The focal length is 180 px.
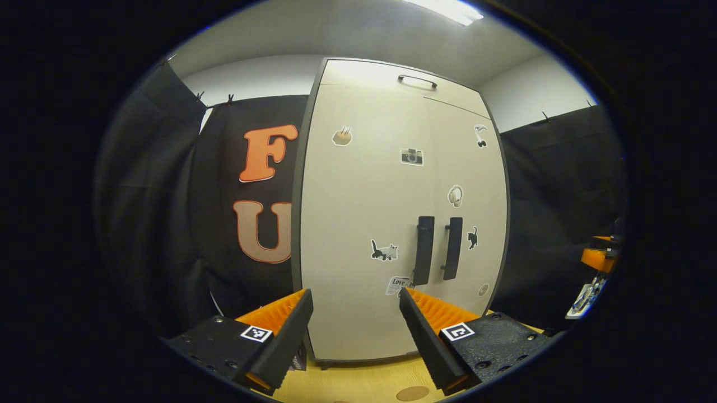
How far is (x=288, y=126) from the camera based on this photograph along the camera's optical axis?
0.79m

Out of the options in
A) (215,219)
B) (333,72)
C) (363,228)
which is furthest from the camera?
(215,219)

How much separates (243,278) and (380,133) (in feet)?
3.02

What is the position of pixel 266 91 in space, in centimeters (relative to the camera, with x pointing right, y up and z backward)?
(-57.6, 80.9, -80.8)

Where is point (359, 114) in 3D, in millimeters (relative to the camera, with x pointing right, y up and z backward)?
(6, 236, -369)

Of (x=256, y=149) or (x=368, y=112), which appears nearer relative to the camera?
(x=368, y=112)

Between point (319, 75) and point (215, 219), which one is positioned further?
point (215, 219)

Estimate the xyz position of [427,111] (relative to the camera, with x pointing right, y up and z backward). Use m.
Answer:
(0.188, 0.284, -0.395)

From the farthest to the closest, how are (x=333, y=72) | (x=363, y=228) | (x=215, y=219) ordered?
(x=215, y=219)
(x=333, y=72)
(x=363, y=228)

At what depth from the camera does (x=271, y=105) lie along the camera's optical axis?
79.9cm

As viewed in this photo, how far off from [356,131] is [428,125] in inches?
7.37

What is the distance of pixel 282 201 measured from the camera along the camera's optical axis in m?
0.73

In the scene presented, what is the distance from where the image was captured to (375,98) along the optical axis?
383 mm

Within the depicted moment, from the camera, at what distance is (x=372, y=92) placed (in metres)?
0.39

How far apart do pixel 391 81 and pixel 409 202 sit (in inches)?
16.09

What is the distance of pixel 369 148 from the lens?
1.175 ft

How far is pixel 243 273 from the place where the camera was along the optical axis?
691 millimetres

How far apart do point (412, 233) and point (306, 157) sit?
0.28 metres

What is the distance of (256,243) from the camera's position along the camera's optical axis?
27.67 inches

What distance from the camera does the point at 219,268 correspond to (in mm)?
642

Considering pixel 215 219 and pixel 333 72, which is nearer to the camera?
pixel 333 72

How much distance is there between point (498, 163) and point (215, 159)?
117.9 cm

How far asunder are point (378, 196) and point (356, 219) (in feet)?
0.22
